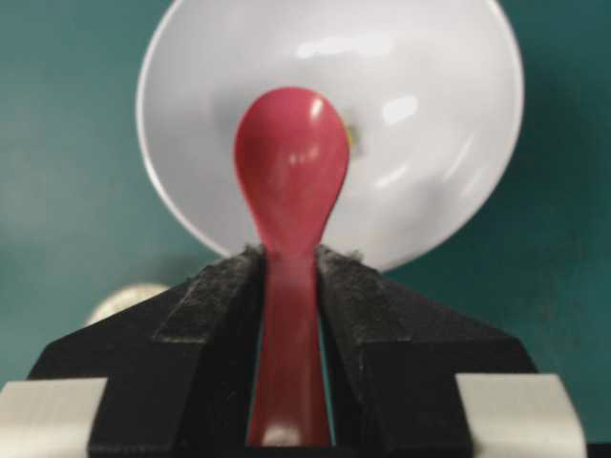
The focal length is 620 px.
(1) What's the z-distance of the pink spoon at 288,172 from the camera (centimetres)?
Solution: 16.8
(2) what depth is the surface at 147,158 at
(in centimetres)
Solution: 25.1
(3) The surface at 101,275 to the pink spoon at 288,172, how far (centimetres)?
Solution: 18.0
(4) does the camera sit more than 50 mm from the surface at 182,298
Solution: yes
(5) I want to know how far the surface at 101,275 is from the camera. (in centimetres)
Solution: 31.5
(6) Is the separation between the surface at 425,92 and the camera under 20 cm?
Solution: no
